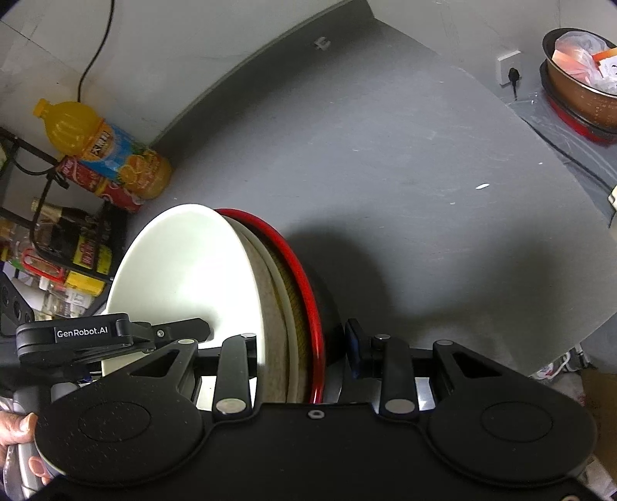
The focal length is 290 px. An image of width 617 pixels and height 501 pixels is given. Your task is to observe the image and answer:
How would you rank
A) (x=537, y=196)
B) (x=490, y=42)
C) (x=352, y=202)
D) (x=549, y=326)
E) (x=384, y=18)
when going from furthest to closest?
(x=490, y=42) > (x=384, y=18) > (x=352, y=202) > (x=537, y=196) > (x=549, y=326)

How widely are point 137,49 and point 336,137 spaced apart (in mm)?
341

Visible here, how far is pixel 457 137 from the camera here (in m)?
0.23

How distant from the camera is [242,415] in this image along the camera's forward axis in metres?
0.05

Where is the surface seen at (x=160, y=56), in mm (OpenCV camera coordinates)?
(-242, -300, 305)

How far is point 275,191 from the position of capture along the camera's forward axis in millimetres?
302

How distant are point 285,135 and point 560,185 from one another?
299 mm

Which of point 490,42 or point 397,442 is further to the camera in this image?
point 490,42

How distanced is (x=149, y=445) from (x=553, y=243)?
250 mm

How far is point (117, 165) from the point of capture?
0.34 metres

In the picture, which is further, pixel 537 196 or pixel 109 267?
pixel 109 267

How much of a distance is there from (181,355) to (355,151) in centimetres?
24.7

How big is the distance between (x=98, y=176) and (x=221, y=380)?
0.50 metres

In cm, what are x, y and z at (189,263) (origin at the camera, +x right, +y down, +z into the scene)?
(-9.0, 0.6, 18.3)

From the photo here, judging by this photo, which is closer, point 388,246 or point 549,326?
point 549,326

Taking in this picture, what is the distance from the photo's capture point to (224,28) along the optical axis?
0.31m

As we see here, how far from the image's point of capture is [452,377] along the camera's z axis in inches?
2.61

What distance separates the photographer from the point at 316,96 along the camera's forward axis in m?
0.33

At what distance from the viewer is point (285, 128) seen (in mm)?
329

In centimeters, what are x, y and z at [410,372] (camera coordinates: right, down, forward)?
(2.5, 3.3, 7.4)

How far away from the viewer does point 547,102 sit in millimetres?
384

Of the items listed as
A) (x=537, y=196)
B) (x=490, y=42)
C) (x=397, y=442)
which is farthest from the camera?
(x=490, y=42)

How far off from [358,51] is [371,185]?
0.764 feet
